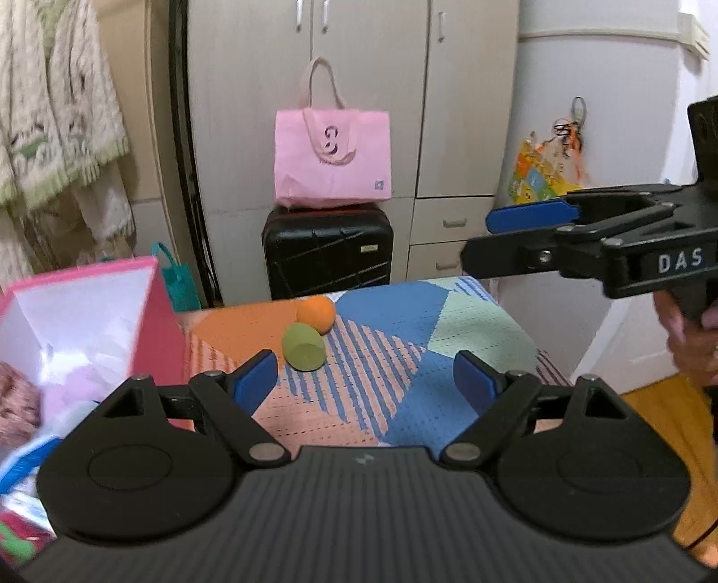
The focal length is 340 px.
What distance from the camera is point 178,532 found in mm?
33

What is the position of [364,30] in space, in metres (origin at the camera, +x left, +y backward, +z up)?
(-0.005, -0.751, 0.687)

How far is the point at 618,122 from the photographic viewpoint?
568 mm

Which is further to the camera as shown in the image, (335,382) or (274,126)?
(274,126)

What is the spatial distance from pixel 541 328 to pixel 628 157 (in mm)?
618

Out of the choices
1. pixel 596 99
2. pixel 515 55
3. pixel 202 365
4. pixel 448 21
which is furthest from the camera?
pixel 515 55

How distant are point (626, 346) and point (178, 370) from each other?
1108 mm

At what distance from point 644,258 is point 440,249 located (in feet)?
3.939

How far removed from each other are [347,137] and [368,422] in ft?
2.466

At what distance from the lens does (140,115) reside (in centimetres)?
78.6

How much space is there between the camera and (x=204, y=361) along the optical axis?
0.303 metres

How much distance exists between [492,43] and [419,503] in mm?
1195

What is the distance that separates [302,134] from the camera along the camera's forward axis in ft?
2.662

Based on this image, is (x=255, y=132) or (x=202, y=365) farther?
(x=255, y=132)

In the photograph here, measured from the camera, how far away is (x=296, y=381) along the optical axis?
29.5 cm

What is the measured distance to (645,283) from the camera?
76 mm

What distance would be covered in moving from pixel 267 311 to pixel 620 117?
0.866 metres

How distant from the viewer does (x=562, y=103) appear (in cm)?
75.7

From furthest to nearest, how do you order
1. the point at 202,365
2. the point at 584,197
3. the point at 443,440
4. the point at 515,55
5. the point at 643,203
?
the point at 515,55 → the point at 202,365 → the point at 443,440 → the point at 584,197 → the point at 643,203

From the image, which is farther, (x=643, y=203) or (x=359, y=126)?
(x=359, y=126)

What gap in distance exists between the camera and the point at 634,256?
0.253 feet

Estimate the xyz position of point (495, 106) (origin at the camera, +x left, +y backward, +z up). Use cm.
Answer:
(-45.2, -96.8, 57.9)

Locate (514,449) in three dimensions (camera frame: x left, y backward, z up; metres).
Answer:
(-0.031, -0.057, -0.035)
